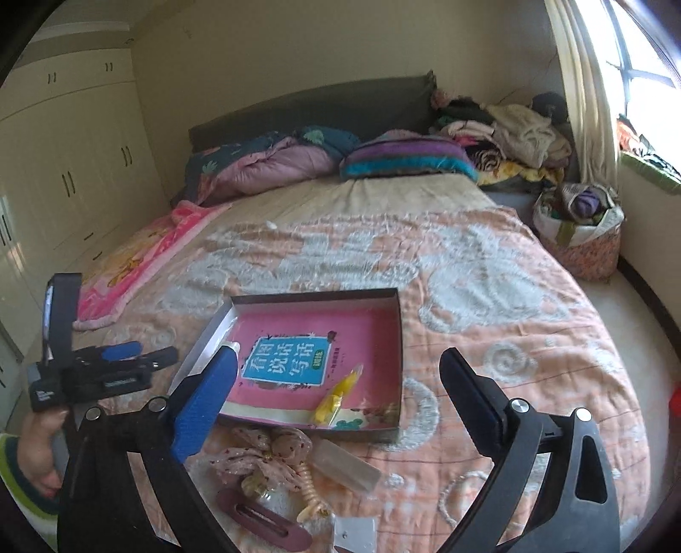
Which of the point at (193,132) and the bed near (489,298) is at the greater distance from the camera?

The point at (193,132) is the more distant one.

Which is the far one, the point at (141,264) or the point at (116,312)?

My answer is the point at (141,264).

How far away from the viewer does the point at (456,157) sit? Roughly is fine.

I'd say 1018mm.

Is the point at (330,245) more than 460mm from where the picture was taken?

yes

